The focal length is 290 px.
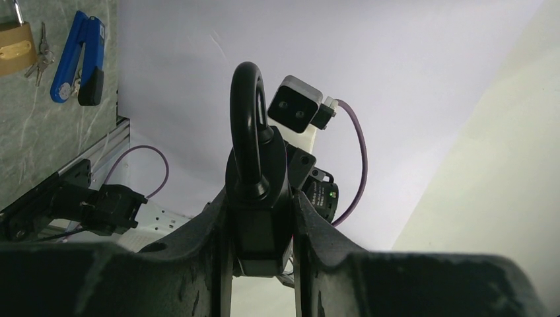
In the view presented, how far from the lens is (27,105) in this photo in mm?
407

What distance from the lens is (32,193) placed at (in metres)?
0.45

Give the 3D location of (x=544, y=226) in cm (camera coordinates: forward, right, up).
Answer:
(101.5, 95.5, -24.0)

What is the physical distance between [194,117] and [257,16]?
0.29 metres

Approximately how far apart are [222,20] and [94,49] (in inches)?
10.79

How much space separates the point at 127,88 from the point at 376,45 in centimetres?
60.8

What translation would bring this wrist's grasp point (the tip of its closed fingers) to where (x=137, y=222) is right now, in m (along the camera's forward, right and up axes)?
(0.353, -0.246, -0.093)

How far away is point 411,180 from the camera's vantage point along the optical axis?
0.83 metres

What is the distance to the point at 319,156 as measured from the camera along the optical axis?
79.1cm

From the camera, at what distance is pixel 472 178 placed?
36.55 inches

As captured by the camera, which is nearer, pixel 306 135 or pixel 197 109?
pixel 306 135

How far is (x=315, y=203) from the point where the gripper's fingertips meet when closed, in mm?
204

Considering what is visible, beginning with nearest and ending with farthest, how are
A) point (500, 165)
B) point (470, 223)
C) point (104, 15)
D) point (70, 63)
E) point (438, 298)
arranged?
point (438, 298) → point (70, 63) → point (104, 15) → point (500, 165) → point (470, 223)

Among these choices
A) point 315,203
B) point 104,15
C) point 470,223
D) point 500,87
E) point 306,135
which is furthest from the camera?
point 470,223

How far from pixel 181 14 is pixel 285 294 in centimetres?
129.8

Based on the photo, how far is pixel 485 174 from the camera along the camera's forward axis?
3.016ft

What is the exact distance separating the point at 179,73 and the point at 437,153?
2.347 feet

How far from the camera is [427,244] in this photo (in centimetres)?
108.0

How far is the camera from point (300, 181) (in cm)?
24.8

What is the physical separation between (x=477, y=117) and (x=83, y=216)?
1.01m

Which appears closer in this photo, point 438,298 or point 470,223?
point 438,298

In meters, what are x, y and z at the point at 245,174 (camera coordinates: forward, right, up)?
(0.103, -0.012, -0.005)

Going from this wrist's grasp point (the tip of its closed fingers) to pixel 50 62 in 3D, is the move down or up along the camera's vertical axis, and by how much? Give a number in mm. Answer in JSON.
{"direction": "up", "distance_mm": 164}

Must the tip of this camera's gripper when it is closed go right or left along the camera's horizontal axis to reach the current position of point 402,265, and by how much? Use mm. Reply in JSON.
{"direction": "right", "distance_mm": 21}

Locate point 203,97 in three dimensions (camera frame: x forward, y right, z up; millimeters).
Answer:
(713, -191, 157)

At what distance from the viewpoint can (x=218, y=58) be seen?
2.192ft

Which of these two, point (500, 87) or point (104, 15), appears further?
point (500, 87)
